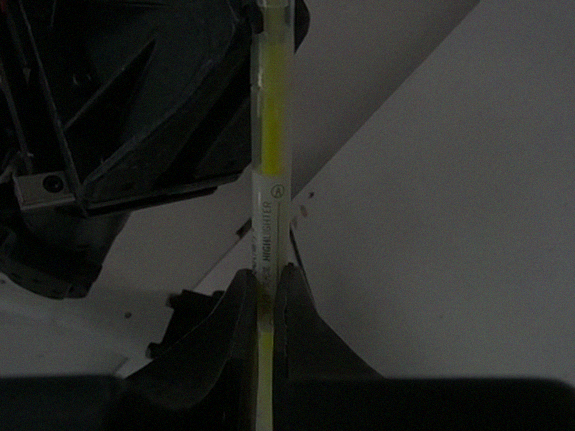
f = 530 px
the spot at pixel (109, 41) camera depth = 0.160 meters.
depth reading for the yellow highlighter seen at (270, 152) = 0.130 meters.
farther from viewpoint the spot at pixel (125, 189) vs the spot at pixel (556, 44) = The spot at pixel (556, 44).
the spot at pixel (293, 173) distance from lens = 0.759 meters.
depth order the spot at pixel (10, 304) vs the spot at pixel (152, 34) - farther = The spot at pixel (10, 304).
